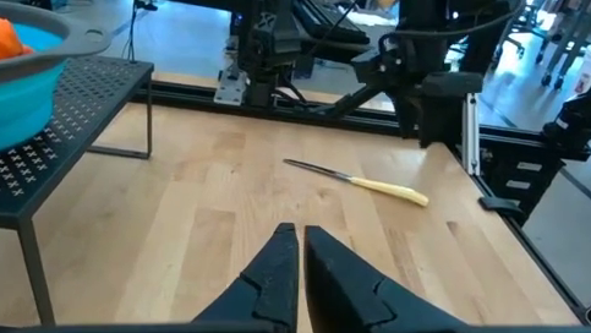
lens-to-point [282, 112] distance ... 73 cm.
more remote of point [572, 107] and point [17, 228] ... Point [572, 107].
depth of point [147, 291] ... 36 cm.
